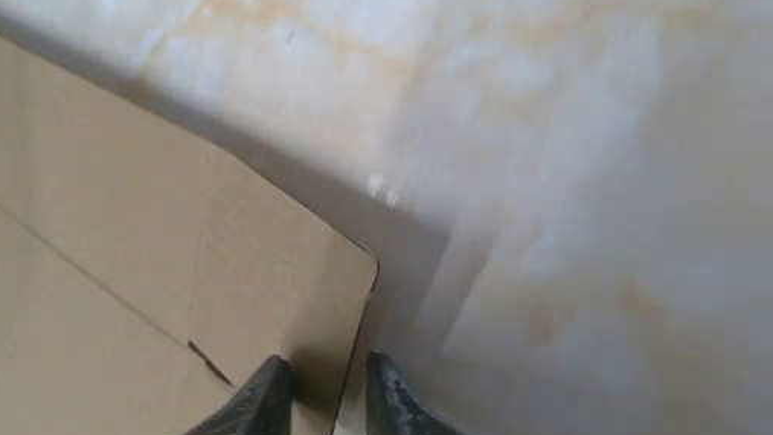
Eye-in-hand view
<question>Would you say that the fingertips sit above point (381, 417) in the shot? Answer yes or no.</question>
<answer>yes</answer>
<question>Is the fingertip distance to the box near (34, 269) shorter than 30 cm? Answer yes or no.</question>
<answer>yes</answer>
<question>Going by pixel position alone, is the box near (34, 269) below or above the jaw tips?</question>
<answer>above</answer>
